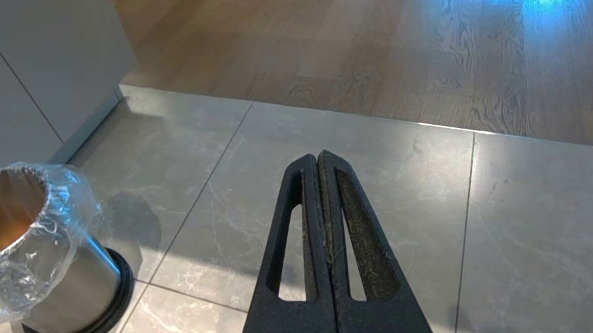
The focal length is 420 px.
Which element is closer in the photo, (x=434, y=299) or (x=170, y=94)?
(x=434, y=299)

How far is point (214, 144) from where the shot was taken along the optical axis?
1.114m

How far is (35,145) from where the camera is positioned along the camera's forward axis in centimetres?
95.6

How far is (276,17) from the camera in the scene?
153.7 centimetres

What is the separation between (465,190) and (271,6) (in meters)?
1.029

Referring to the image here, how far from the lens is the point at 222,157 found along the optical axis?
1080 millimetres

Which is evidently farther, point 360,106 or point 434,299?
point 360,106

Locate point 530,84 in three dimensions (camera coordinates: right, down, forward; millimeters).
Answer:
(634, -221, 1164)

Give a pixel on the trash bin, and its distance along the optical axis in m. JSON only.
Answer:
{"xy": [19, 255], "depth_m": 0.588}

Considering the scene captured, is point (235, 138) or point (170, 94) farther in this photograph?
point (170, 94)

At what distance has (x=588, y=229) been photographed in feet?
2.792

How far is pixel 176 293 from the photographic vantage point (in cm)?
83.5

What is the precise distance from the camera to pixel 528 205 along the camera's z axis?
2.956 feet

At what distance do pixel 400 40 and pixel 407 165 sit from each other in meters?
0.534

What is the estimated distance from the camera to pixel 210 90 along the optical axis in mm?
1278

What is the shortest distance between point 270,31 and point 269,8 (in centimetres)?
16.7

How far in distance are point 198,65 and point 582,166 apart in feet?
3.591

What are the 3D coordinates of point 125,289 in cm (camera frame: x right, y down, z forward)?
(-34.6, 24.9, 83.1)
